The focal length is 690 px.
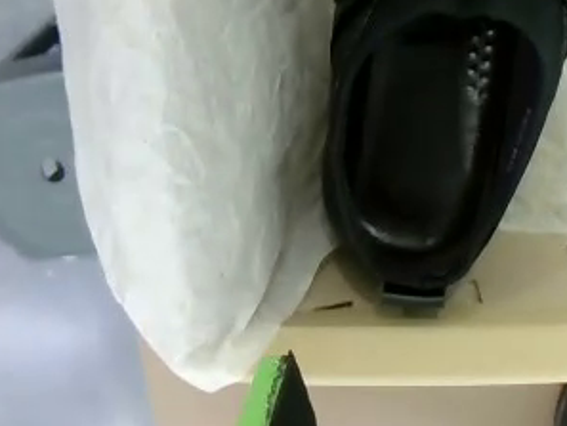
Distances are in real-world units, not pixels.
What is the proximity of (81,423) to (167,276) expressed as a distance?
160.3cm

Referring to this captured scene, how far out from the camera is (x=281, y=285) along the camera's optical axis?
24.5cm

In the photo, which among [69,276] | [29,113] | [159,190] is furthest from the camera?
[69,276]

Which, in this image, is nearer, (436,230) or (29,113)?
(436,230)

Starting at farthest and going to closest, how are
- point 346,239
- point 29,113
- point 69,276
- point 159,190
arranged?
point 69,276 → point 29,113 → point 346,239 → point 159,190

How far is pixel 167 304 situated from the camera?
21.2cm

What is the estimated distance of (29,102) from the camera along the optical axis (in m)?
0.854

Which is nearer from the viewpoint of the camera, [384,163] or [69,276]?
[384,163]

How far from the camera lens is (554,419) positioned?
35.4 cm

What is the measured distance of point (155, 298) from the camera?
21.2 cm

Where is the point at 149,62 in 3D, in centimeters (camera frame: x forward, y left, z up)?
(18.0, 3.6, 4.0)

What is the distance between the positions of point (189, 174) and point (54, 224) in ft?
2.575

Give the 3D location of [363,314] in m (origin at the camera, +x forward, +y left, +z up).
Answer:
(0.247, -0.029, -0.037)

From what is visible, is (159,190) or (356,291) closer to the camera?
(159,190)

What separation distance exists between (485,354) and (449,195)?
0.058 m

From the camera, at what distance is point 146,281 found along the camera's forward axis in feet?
0.690

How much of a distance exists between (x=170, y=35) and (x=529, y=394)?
0.938 ft

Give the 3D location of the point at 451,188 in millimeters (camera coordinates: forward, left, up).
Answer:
(217, -54, 8)

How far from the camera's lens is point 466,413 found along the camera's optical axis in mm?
369

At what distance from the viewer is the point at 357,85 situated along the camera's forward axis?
210 millimetres

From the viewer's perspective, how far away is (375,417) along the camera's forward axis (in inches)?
14.89

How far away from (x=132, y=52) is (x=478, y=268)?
161 mm

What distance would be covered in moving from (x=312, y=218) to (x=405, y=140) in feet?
0.189
